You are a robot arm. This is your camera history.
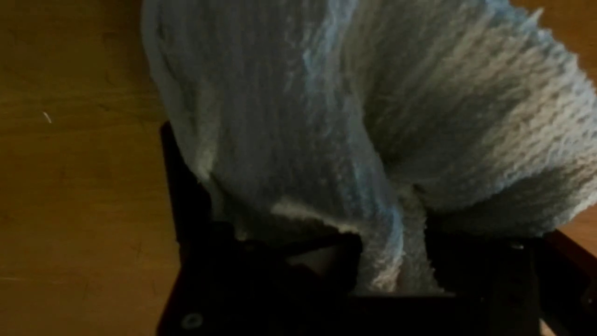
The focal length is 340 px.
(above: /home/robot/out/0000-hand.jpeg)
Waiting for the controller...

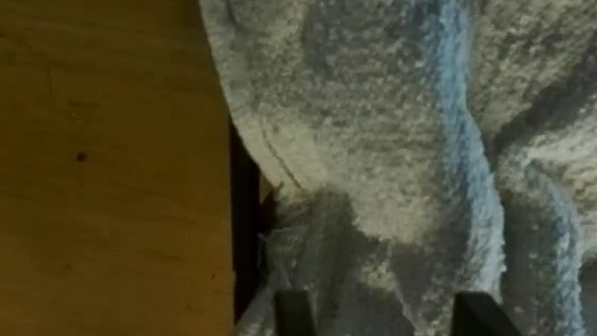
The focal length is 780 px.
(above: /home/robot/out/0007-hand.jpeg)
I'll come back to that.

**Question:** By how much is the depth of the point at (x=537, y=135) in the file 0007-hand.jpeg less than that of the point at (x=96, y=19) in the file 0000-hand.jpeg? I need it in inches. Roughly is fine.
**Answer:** 2in

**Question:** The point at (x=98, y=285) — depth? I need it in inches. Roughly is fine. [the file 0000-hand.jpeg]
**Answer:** 12in

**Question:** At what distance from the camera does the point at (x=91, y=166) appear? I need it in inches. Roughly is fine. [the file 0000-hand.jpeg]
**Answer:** 11in

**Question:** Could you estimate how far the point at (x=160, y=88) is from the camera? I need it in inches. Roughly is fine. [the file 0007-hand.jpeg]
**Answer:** 14in

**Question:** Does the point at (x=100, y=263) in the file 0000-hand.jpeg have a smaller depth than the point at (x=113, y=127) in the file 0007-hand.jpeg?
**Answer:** yes

